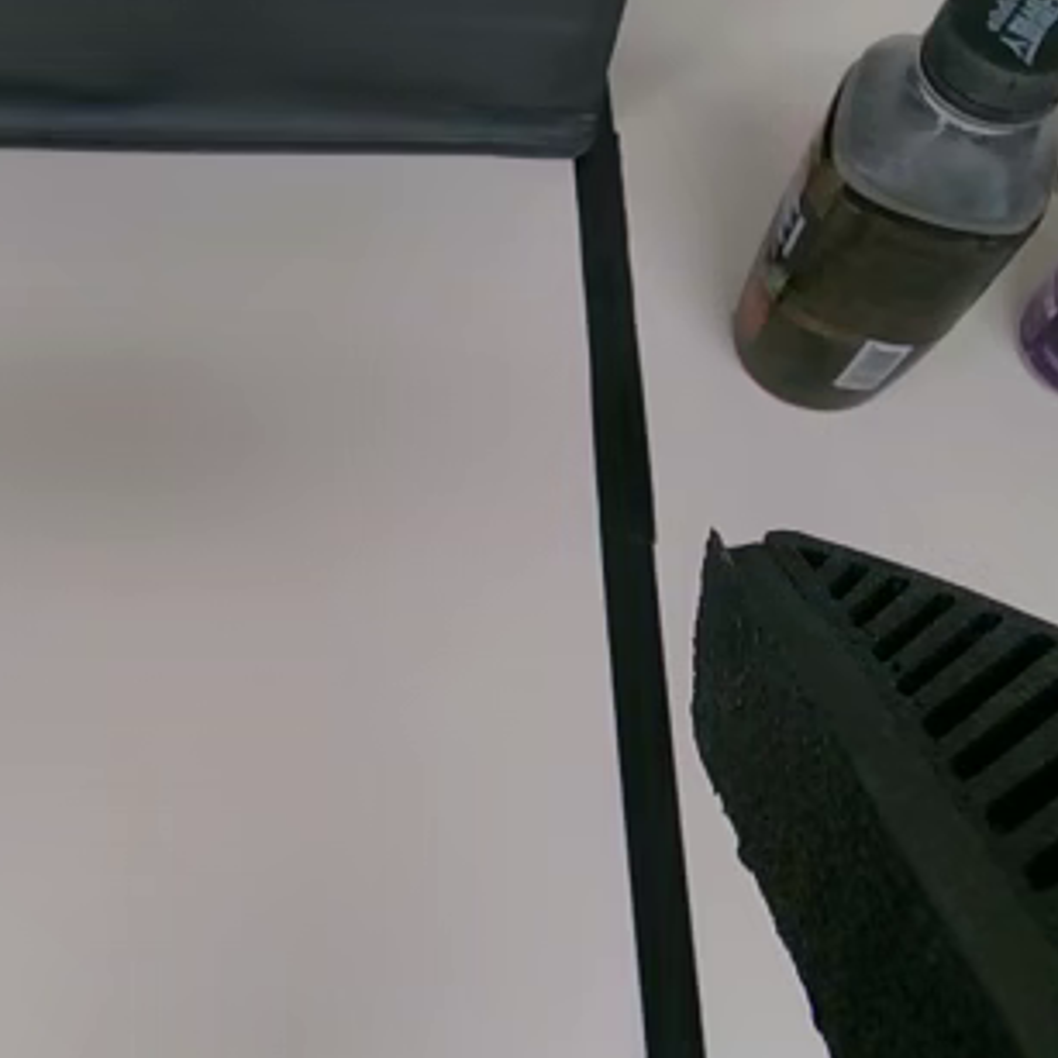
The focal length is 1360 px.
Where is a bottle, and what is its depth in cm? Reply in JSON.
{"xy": [921, 187], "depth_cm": 38.4}
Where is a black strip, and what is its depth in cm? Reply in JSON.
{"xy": [646, 704], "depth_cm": 44.8}
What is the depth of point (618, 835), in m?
0.430
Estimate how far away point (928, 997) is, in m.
0.073
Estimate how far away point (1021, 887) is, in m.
0.073
